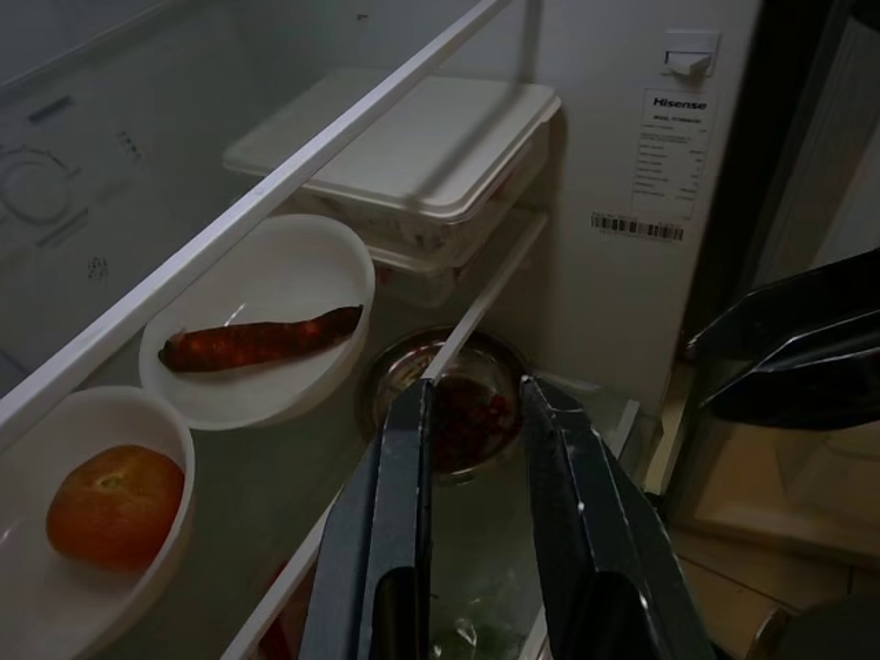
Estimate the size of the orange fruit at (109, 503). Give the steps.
True size ≈ 6.0 cm
Edge pixels: (59, 486), (171, 524)
Size in pixels = √((171 - 59)² + (524 - 486)²) = 118 px
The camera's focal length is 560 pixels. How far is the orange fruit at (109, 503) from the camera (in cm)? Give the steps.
Depth = focal length · true size / size in pixels = 560 · 6.0 / 118 = 28.5 cm
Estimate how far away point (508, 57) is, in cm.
40.0
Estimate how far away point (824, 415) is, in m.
0.176
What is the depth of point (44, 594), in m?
0.264
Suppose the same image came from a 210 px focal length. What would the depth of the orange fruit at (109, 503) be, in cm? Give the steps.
Depth = focal length · true size / size in pixels = 210 · 6.0 / 118 = 10.7 cm
